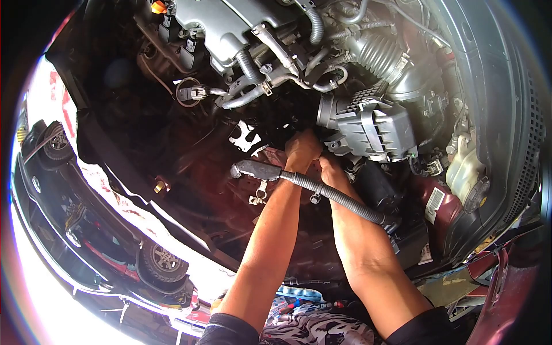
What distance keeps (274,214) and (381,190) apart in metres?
0.219

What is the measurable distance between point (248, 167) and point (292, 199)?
10.0 centimetres

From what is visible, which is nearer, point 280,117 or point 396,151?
point 396,151

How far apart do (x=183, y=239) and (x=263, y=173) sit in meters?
0.209

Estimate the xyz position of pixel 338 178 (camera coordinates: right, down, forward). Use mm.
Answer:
(131, -8, 395)

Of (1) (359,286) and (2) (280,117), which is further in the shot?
(2) (280,117)

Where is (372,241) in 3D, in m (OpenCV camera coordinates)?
(0.149, 0.099, 0.253)

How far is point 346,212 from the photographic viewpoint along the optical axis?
0.318 metres

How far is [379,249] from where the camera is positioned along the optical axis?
0.240 meters

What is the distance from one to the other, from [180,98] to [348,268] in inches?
16.46

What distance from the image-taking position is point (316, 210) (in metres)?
0.625

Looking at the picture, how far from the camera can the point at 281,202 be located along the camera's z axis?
1.067ft

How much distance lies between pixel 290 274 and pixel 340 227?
20.8 centimetres

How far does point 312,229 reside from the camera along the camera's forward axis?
591mm

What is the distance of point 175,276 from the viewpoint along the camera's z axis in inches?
76.56

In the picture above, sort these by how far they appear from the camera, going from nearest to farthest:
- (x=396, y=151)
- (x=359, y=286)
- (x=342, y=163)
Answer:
(x=359, y=286) < (x=396, y=151) < (x=342, y=163)

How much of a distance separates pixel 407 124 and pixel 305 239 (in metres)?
0.420

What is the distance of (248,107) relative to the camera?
1.277 ft

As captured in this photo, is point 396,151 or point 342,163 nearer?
point 396,151

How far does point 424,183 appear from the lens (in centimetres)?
33.5

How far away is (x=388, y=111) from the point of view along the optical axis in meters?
0.243

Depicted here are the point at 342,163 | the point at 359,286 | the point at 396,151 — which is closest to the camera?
the point at 359,286

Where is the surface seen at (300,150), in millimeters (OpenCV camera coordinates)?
(39, -67, 376)
